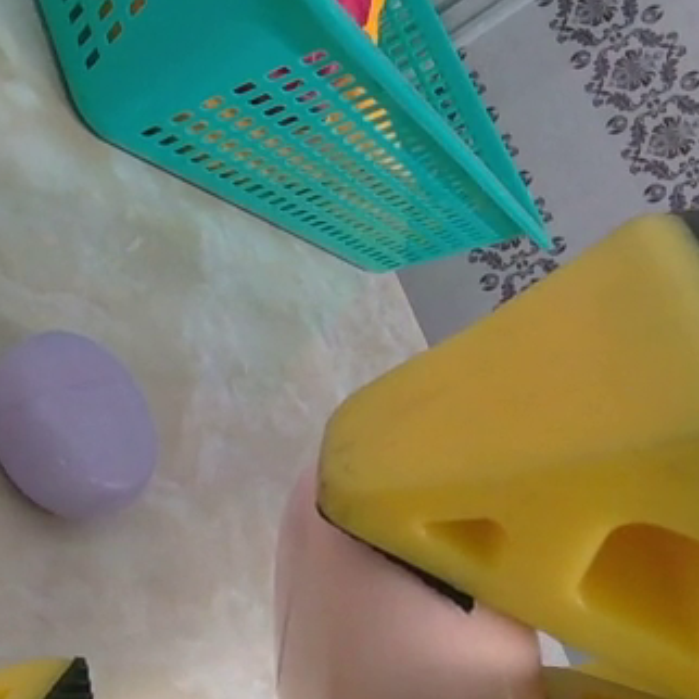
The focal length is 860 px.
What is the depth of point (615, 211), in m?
0.623
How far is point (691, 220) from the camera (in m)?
0.077
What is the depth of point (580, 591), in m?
0.066
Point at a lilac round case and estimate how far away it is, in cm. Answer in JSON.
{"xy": [70, 424], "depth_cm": 20.3}
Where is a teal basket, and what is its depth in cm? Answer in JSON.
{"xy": [209, 55], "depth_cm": 27.8}
